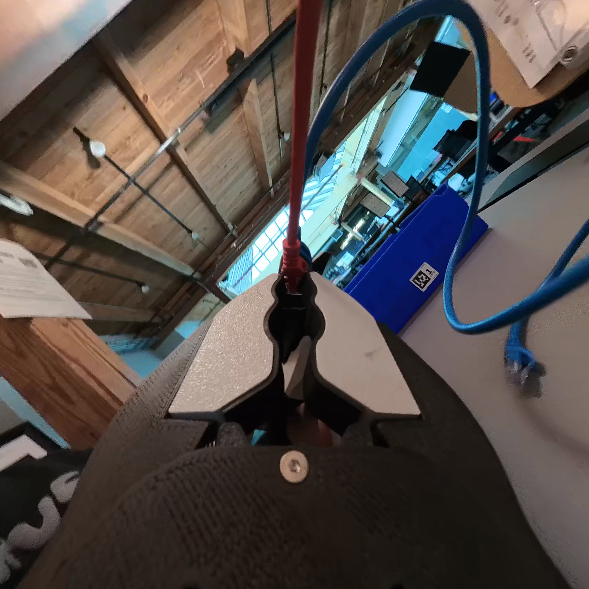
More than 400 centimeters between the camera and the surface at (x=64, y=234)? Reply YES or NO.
NO
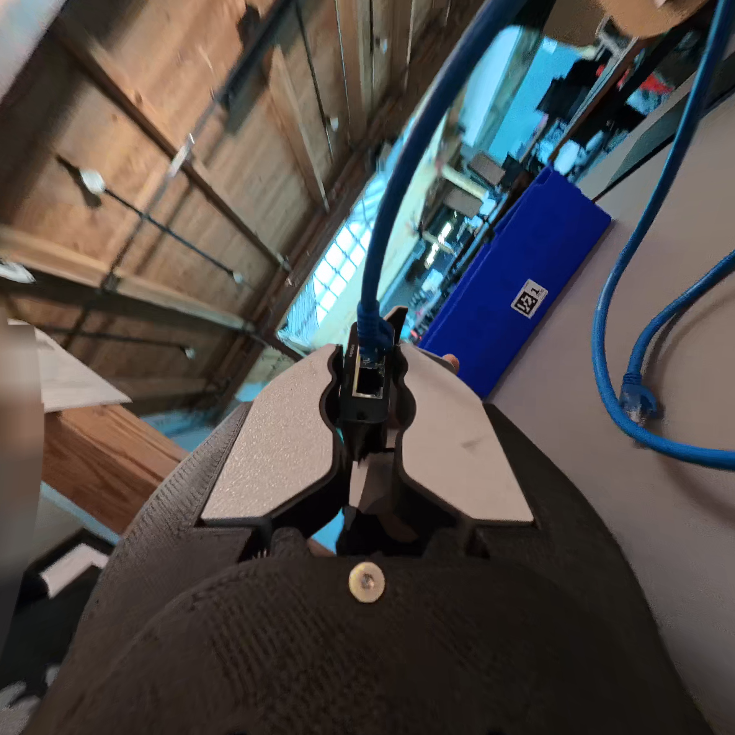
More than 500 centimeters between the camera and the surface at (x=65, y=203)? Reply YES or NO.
NO
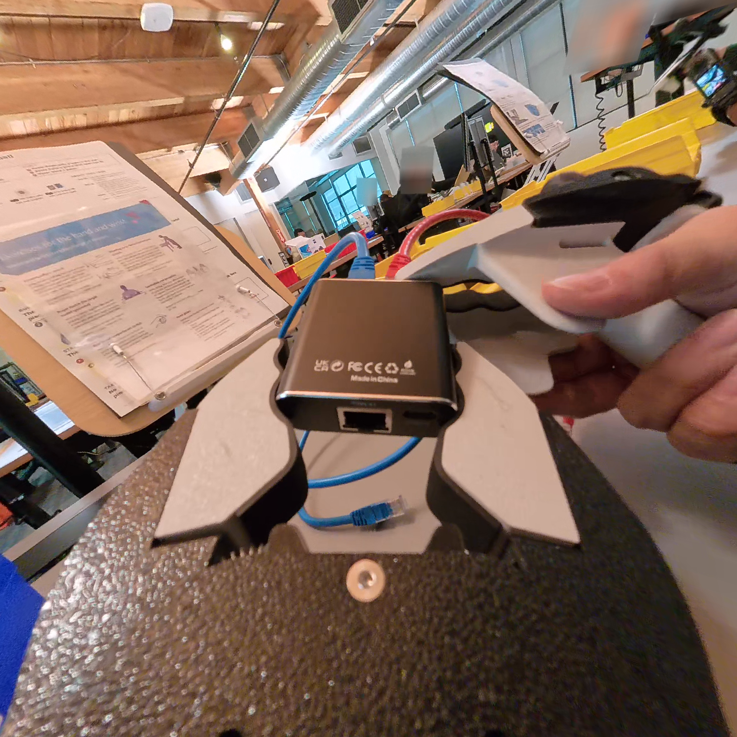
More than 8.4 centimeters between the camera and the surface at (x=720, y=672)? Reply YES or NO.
YES
